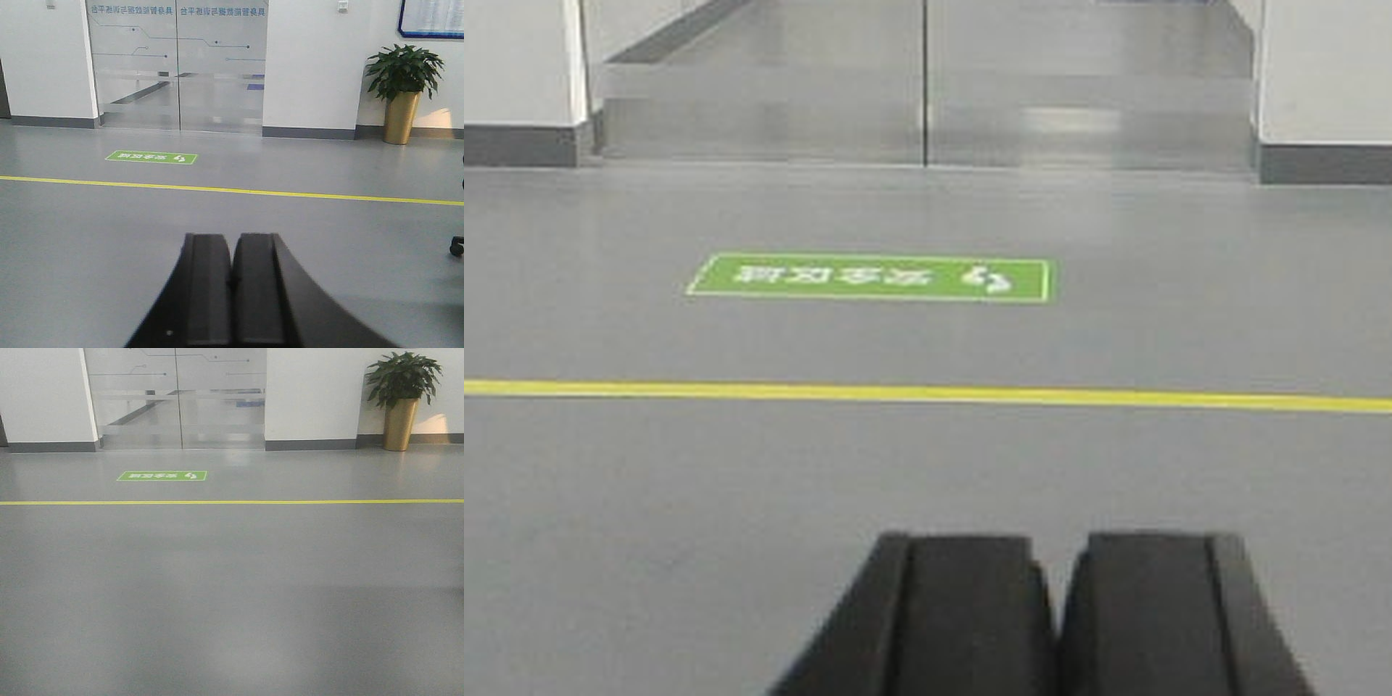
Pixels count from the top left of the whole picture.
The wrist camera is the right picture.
**Question:** For this image, is the spot at pixel x=974, y=567 less than 0.2 m away from the camera? (Y/N)
**Answer:** Y

**Question:** Let me know the depth of the spot at pixel x=1167, y=327. Measure in metres.
**Answer:** 2.73 m

**Question:** Which is at less depth: the spot at pixel x=1283, y=19 or the spot at pixel x=1124, y=485?
**Answer:** The spot at pixel x=1124, y=485

**Question:** Figure out whether the spot at pixel x=757, y=565 or the spot at pixel x=1361, y=244 is nearer the camera.
**Answer:** The spot at pixel x=757, y=565

**Question:** Depth of the spot at pixel x=1017, y=676 from the viewer? Measure in metres.
**Answer:** 0.11 m

**Question:** Judging from the image, how far is the spot at pixel x=1283, y=19 from the spot at pixel x=1167, y=327? Measure in metres.
**Answer:** 1.25 m

